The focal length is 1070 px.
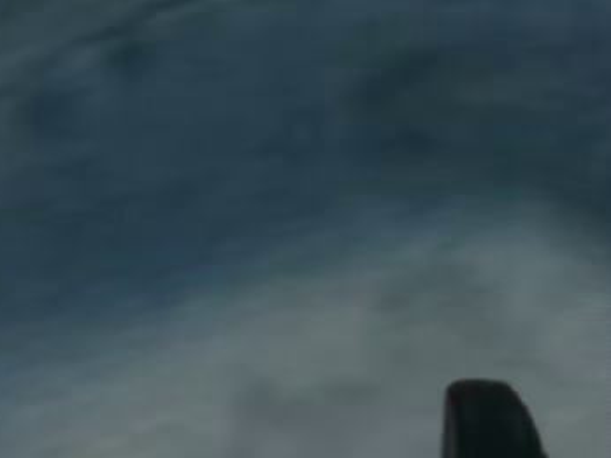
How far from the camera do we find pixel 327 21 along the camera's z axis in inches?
9.25

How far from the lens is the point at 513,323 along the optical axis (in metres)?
0.229

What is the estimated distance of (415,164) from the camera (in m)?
0.232

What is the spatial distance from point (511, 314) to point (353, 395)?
3.8cm

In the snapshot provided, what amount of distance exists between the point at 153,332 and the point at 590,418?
0.316 ft

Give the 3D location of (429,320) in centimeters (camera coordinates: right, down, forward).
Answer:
(2.7, 2.0, 23.1)

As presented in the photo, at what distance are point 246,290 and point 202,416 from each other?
30 millimetres

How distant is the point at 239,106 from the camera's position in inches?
9.39

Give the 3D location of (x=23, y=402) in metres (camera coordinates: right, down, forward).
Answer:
(-0.065, 0.040, 0.248)

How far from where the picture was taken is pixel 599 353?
0.228 meters

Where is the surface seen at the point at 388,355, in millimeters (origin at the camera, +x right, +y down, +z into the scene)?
(18, 27, 233)

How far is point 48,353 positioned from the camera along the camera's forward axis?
9.68 inches

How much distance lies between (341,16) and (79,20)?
59 millimetres

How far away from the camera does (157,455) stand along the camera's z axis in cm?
24.3

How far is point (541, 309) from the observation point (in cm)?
22.8

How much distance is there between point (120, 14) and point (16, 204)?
0.049 meters

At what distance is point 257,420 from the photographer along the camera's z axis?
0.238m

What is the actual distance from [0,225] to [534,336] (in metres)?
0.122
